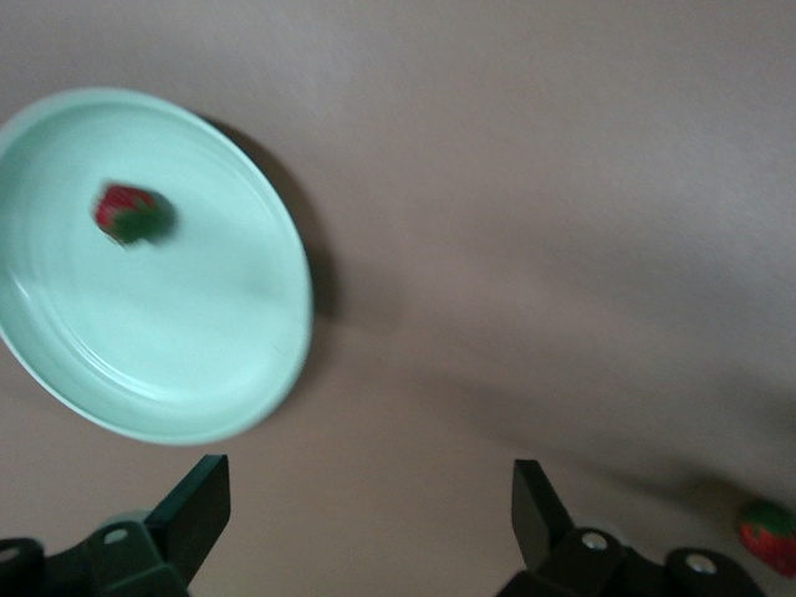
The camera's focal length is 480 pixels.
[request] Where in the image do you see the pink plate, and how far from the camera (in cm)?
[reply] not in this picture
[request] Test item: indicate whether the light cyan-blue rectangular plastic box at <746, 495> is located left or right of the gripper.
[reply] light cyan-blue rectangular plastic box not visible
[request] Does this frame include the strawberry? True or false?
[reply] true
